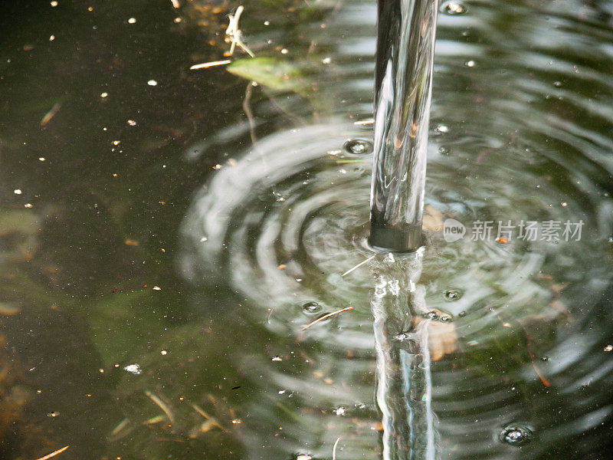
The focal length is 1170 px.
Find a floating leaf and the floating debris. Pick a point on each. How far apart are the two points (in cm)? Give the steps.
Floating leaf: pixel (270, 73), depth ≈ 80.4 cm
Floating debris: pixel (326, 317), depth ≈ 62.3 cm
Difference across the image ≈ 15.7 cm
Depth difference = 80.4 − 62.3 = 18.1 cm
Total distance = √(difference across the image² + depth difference²) = √(15.7² + 18.1²) = 24.0 cm
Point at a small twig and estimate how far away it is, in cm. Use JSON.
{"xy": [249, 111], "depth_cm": 76.5}
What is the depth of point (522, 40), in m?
0.825
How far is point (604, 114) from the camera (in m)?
0.753
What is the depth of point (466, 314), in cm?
62.1
